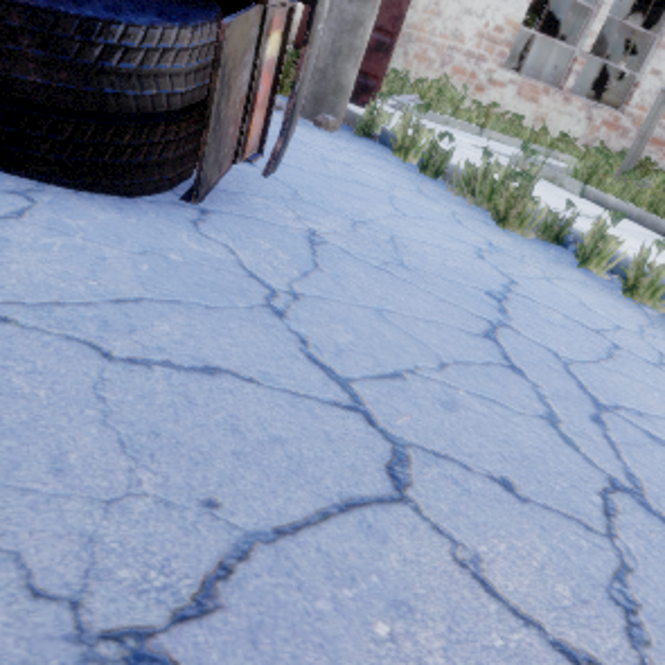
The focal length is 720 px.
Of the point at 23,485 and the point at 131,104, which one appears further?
the point at 131,104

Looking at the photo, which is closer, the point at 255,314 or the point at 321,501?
the point at 321,501

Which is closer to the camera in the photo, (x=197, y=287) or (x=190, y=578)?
(x=190, y=578)

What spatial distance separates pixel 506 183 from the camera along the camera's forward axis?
17.7 ft

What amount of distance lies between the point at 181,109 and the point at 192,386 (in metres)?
1.73

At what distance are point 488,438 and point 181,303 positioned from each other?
93 cm

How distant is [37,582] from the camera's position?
935mm

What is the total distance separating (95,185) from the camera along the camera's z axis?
2.79 metres

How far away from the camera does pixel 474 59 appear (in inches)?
652

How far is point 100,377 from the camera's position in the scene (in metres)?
1.54

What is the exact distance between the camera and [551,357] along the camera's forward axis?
2838 mm

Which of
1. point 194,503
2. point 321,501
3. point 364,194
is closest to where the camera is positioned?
point 194,503

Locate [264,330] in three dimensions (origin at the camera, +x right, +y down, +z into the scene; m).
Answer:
(-0.20, 0.01, 2.12)

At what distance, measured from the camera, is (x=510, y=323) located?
309 cm

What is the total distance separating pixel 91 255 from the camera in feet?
7.20

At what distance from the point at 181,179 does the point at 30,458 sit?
2124 mm

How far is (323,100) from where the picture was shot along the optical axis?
290 inches

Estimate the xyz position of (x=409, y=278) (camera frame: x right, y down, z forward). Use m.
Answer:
(0.31, -0.20, 3.21)

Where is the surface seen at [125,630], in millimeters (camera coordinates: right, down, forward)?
(-286, 409, 913)

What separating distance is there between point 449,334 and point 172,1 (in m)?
1.65

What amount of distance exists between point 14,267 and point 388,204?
10.1 ft

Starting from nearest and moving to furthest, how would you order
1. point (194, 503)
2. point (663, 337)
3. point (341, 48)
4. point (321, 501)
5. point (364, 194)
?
point (194, 503), point (321, 501), point (663, 337), point (364, 194), point (341, 48)

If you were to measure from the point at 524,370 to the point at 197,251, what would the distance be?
1202 mm
